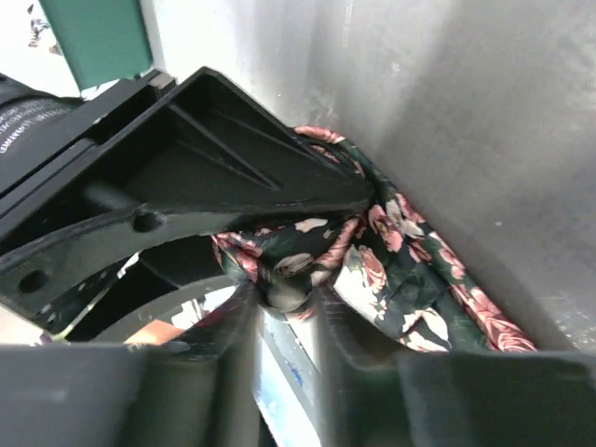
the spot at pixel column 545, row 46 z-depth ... 2.9 in
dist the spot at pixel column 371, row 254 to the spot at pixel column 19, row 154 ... 5.1 in
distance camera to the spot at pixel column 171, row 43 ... 12.4 in
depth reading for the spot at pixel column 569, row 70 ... 2.8 in
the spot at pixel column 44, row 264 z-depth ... 3.7 in
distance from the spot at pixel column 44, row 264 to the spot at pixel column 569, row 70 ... 5.1 in
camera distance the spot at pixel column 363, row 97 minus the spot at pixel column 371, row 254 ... -1.2 in
